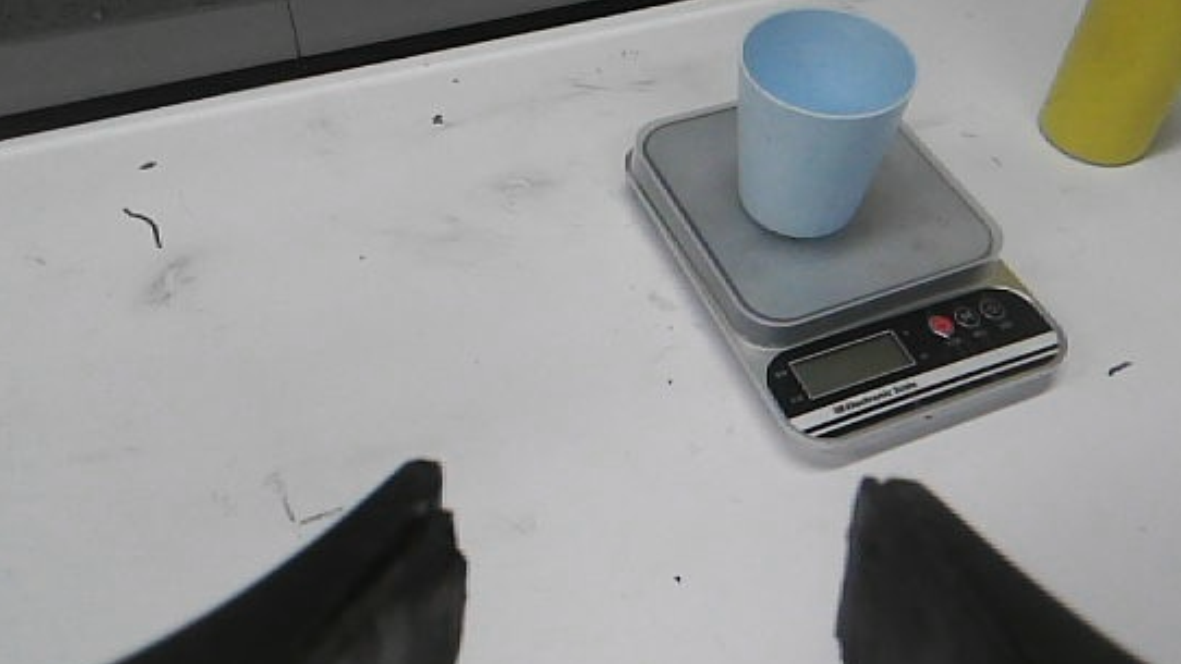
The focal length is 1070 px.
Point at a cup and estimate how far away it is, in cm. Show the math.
Pixel: (826, 75)
Edges: (826, 9), (826, 234)
Span in pixels = 234 − 9 = 225 px
Physical span ≈ 9.9 cm
Depth = focal length × physical span / span in pixels = 1070 × 9.9 / 225 = 47.1 cm
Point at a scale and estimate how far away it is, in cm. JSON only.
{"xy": [879, 334], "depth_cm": 48.1}
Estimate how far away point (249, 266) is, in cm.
51.1
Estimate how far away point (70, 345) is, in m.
0.473
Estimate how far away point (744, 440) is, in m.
0.463
